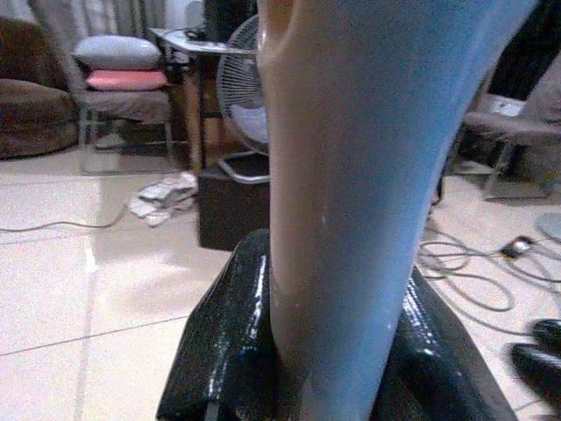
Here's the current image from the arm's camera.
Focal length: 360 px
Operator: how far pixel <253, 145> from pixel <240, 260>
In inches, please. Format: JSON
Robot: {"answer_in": 41.7}
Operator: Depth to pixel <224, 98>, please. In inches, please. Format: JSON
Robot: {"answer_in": 40.2}
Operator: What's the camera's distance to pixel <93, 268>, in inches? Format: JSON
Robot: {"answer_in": 43.9}
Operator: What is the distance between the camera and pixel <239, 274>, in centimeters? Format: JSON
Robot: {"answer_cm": 6.7}
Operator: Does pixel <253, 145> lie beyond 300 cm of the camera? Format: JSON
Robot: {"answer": false}
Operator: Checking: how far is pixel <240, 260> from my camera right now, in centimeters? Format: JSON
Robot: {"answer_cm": 7.0}
